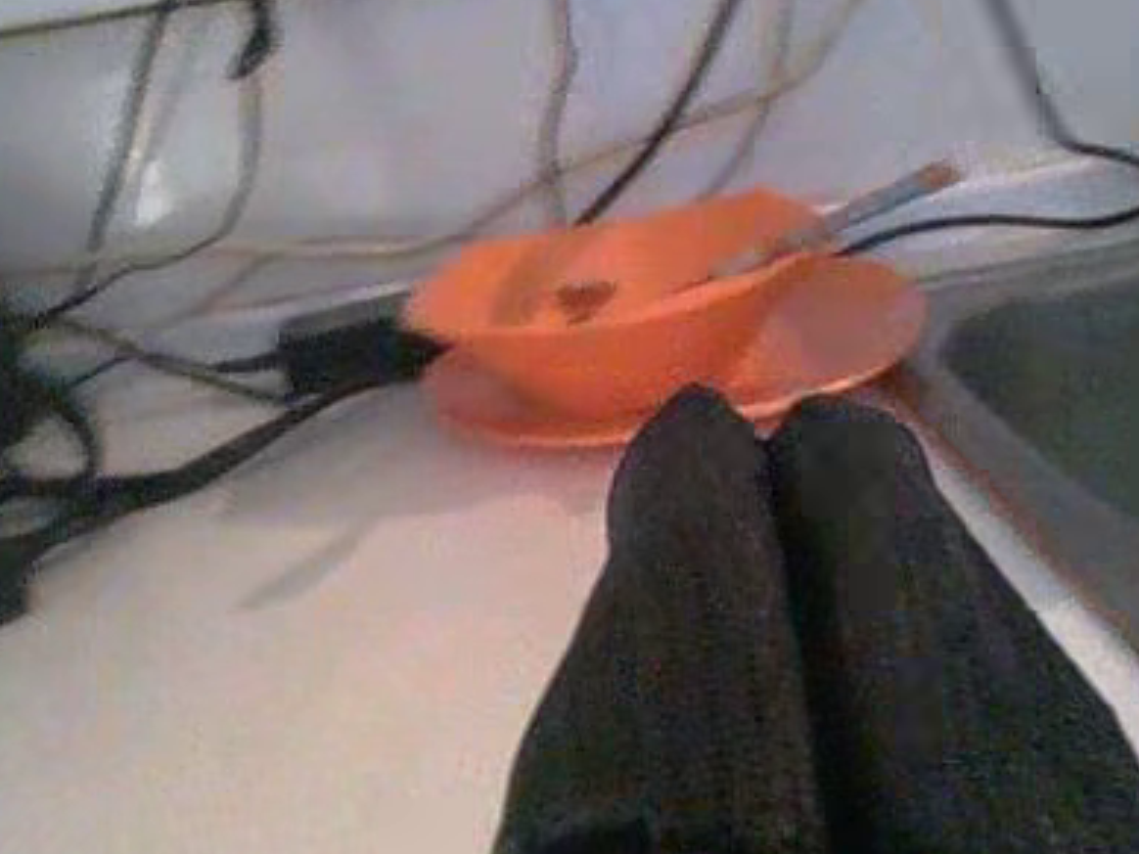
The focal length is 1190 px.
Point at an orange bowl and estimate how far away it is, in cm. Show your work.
Pixel: (670, 330)
Edges: (455, 345), (790, 283)
Size in the image = sqrt((790 - 455)^2 + (345 - 283)^2) = 341 px
Actual size: about 12.8 cm
Distance = focal length * actual size / size in the image = 1190 * 12.8 / 341 = 44.7 cm
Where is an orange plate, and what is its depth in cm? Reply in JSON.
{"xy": [846, 324], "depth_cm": 53.8}
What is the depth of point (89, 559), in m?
0.46
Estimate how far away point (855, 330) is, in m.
0.53
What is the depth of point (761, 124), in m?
0.64
